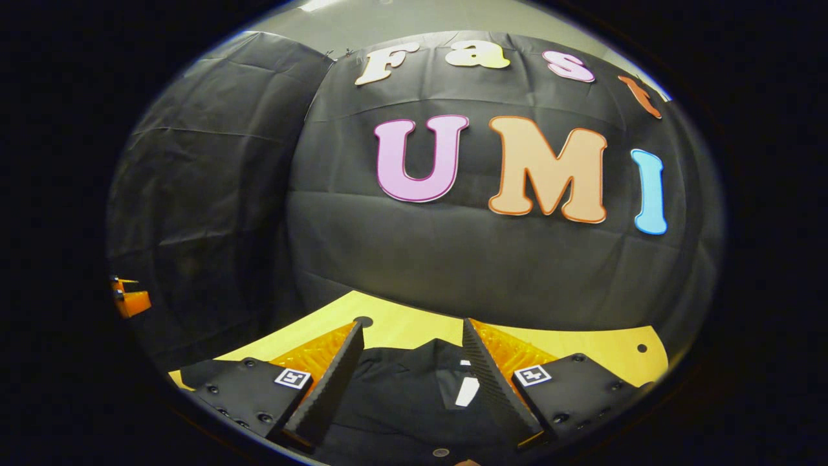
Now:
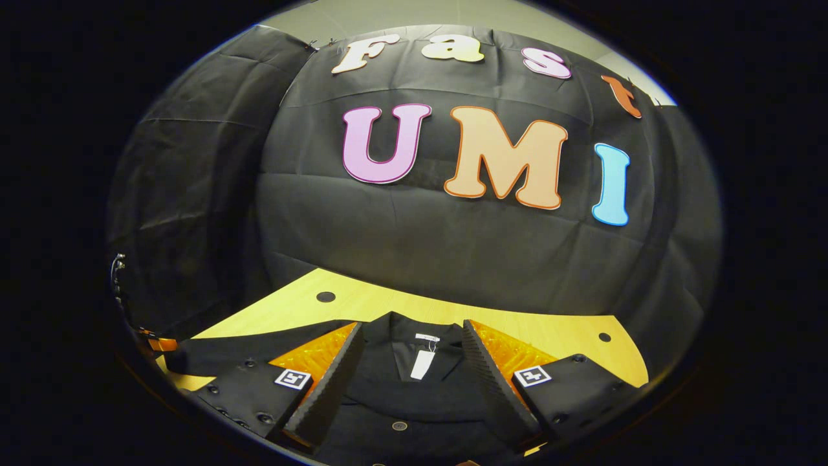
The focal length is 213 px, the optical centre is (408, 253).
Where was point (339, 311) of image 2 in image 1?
[378, 337]
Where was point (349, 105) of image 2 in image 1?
[379, 118]
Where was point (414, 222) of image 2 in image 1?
[457, 242]
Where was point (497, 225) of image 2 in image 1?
[543, 242]
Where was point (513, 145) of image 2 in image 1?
[557, 156]
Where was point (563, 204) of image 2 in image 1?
[608, 216]
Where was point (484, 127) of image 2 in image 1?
[525, 138]
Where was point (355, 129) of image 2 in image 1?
[388, 143]
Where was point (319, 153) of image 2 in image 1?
[351, 170]
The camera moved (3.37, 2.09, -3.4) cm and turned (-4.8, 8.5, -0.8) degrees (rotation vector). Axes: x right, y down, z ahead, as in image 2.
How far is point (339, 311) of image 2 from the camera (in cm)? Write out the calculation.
Match in image 1: (378, 337)
Lens distortion: too large to triangulate
Estimated depth ≈ 48.6 cm
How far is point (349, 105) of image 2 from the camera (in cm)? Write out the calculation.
Match in image 1: (379, 118)
Lens distortion: too large to triangulate
Estimated depth ≈ 57.9 cm
